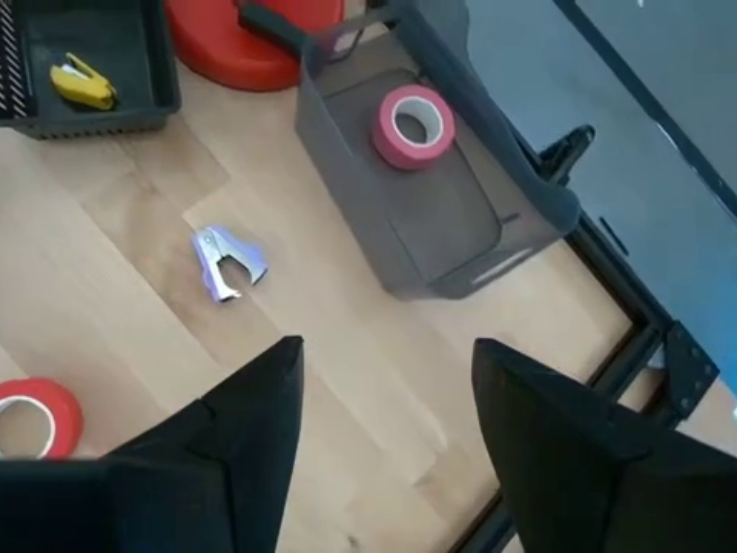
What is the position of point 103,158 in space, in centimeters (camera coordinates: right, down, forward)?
(-18.9, -8.4, 34.5)

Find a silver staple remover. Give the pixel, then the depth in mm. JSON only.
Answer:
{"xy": [217, 248], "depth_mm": 343}

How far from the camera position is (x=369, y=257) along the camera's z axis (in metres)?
0.38

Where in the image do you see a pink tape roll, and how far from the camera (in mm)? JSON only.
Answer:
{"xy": [413, 126], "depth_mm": 410}

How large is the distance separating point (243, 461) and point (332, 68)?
37.6 centimetres

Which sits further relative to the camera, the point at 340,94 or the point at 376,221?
the point at 340,94

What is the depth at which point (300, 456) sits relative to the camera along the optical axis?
35.1cm

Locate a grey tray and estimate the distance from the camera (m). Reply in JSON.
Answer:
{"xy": [472, 231], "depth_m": 0.423}

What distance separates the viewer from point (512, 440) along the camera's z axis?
8.8 centimetres

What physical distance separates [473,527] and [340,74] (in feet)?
1.20

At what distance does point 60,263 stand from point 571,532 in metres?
0.35

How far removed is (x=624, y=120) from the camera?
1.66m

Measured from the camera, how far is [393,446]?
37.3cm

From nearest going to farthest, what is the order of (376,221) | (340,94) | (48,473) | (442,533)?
(48,473) < (376,221) < (442,533) < (340,94)

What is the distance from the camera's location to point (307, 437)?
35.5 centimetres

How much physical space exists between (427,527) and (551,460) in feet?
1.10

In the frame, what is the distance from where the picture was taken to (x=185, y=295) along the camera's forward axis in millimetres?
346

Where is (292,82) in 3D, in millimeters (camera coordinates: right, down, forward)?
(-60, -152, 387)

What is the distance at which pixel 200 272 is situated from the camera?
1.154 ft

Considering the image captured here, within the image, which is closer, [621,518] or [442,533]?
[621,518]
